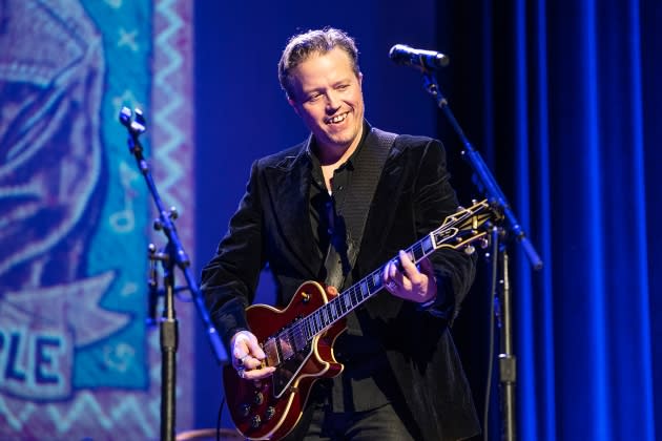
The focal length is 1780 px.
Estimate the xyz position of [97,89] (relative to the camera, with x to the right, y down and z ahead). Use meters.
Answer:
(-1.17, -0.66, 8.92)

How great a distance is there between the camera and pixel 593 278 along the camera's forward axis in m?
7.36

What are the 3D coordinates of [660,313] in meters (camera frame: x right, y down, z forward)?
(1.30, 0.37, 7.02)

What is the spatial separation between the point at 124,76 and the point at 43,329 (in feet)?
4.41

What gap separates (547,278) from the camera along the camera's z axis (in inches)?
304

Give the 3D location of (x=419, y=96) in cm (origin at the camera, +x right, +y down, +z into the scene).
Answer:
(47, -66, 947)

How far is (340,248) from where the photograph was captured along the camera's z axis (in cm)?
565

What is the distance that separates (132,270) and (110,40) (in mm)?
1172

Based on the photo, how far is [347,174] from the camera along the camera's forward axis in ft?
19.3

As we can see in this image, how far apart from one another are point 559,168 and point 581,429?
3.80 ft

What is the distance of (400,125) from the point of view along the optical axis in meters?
9.40

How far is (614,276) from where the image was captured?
23.9 ft

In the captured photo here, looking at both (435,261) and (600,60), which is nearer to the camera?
(435,261)

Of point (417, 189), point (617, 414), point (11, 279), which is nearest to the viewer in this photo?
point (417, 189)

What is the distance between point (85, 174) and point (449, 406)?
4.00m

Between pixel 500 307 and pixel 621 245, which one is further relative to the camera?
pixel 621 245

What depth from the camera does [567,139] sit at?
7719mm

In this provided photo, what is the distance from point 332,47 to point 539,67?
7.43 ft

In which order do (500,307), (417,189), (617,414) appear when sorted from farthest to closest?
(617,414) → (417,189) → (500,307)

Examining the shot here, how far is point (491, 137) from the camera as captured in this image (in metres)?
8.36

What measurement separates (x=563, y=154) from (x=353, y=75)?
2.09m

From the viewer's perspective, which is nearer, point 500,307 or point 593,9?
point 500,307

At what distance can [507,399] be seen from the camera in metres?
4.58
